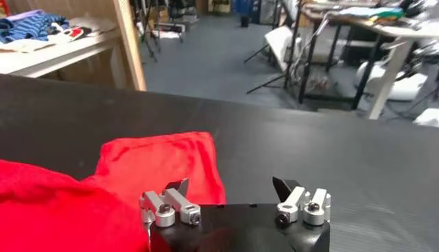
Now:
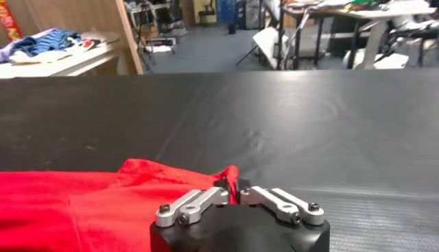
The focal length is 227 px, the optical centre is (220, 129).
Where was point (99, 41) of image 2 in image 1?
[90, 30]
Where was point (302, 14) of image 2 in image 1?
[320, 20]
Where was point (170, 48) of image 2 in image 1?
[178, 36]
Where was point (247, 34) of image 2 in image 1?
[259, 29]
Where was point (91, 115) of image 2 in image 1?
[33, 154]
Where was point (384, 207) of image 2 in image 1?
out of view
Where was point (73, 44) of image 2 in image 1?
[57, 31]
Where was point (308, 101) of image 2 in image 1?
[324, 176]
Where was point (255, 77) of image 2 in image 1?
[258, 117]
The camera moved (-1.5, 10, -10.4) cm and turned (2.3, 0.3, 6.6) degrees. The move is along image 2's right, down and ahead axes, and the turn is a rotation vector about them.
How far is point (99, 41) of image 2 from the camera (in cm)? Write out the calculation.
In image 1: (90, 30)
Lens distortion: small
Without the rotation = (90, 30) rotated by (-2.3, -0.3, -6.6) degrees = (81, 56)
Parallax in x = 81 − 99 = -18 px
Pixels from centre = 81 − 220 = -139 px
Depth = (focal length × move right − pixels from centre × move ahead) / parallax = (227 × (-1.5) − (-139) × (-10.4)) / (-18) = (-340.5 − 1445.6) / (-18) = -1786.1 / (-18) = 99.2 cm
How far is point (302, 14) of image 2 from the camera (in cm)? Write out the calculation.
In image 1: (320, 20)
Lens distortion: small
Without the rotation = (320, 20) rotated by (-2.3, -0.3, -6.6) degrees = (304, 21)
Parallax in y = 21 − 14 = 7 px, too small to triangulate
Depth ≈ 185.0 cm
